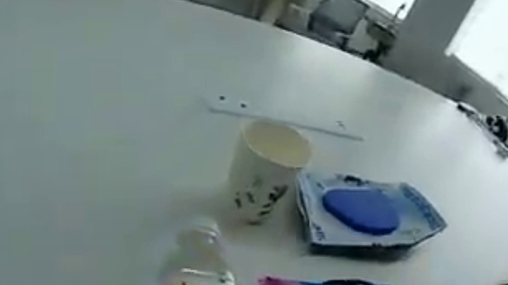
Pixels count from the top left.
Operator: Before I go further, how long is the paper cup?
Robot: About 0.093 metres.
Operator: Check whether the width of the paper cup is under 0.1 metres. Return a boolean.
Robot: True
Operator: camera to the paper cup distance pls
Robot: About 0.327 metres.
